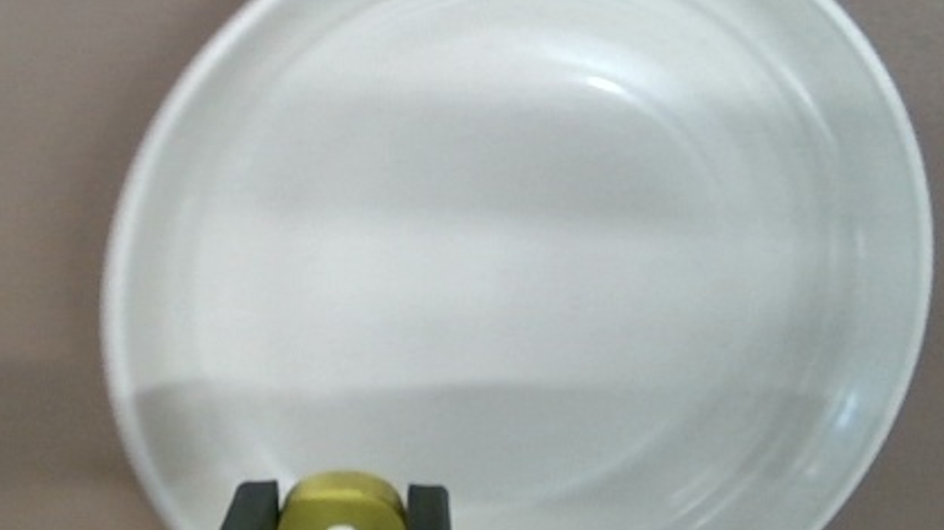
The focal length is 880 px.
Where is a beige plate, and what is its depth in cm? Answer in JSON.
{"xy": [535, 241], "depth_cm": 22.3}
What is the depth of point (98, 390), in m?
0.226
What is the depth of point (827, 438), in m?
0.230
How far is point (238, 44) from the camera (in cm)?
18.2
